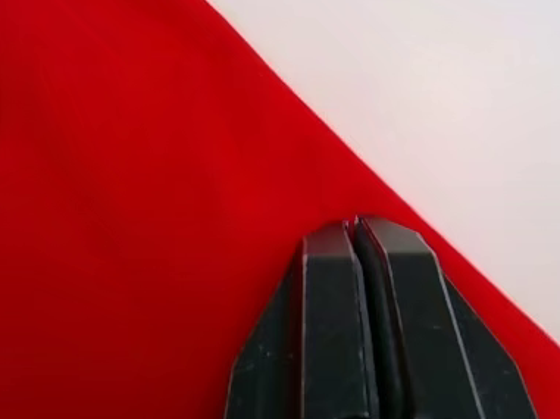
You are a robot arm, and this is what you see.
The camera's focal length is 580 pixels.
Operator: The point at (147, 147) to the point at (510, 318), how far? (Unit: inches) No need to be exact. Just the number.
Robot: 3
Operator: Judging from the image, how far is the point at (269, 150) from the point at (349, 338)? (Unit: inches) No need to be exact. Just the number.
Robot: 2
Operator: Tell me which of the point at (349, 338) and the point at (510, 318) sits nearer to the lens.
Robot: point at (349, 338)
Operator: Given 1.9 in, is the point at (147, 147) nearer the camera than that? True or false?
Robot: False.
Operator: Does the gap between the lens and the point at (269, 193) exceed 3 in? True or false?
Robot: True.
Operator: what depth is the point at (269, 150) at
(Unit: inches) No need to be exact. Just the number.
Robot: 4
